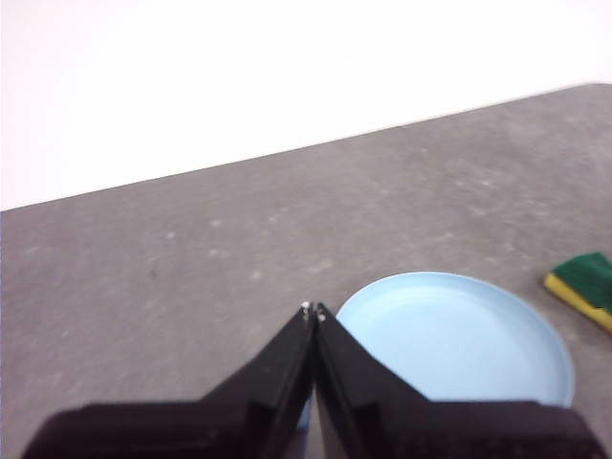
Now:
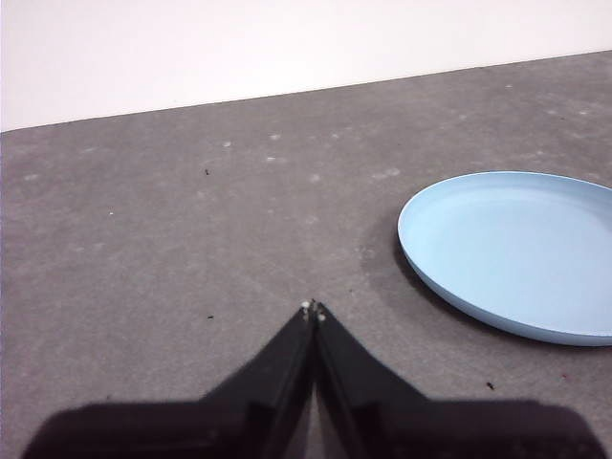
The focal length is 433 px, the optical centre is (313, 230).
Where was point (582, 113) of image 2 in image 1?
[485, 183]
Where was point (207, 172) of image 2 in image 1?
[153, 274]
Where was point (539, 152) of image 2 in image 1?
[449, 234]
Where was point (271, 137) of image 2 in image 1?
[212, 223]
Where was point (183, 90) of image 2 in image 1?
[121, 170]
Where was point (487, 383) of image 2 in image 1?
out of view
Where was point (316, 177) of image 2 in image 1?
[258, 274]
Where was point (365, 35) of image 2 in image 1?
[294, 108]
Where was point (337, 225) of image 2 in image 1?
hidden
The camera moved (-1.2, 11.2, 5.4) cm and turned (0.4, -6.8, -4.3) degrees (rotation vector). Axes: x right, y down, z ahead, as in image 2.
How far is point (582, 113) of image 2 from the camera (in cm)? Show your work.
Same point in image 1: (485, 183)
Lens distortion: small
Without the rotation = (485, 183) rotated by (-0.4, 6.8, 4.3) degrees = (551, 199)
Parallax in y = 199 − 113 = 86 px
Pixels from centre = 199 − 230 = -31 px
Depth = (focal length × move down − pixels from centre × move ahead) ÷ parallax = (433 × 11.2 − (-31) × 5.4) ÷ 86 = (4849.6 − (-167.4)) ÷ 86 = 5017 ÷ 86 = 58.3 cm
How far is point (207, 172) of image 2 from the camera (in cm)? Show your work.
Same point in image 1: (153, 274)
Lens distortion: small
Without the rotation = (153, 274) rotated by (-0.4, 6.8, 4.3) degrees = (206, 266)
Parallax in y = 266 − 172 = 94 px
Pixels from centre = 266 − 230 = 36 px
Depth = (focal length × move down − pixels from centre × move ahead) ÷ parallax = (433 × 11.2 − 36 × 5.4) ÷ 94 = (4849.6 − 194.4) ÷ 94 = 4655.2 ÷ 94 = 49.5 cm
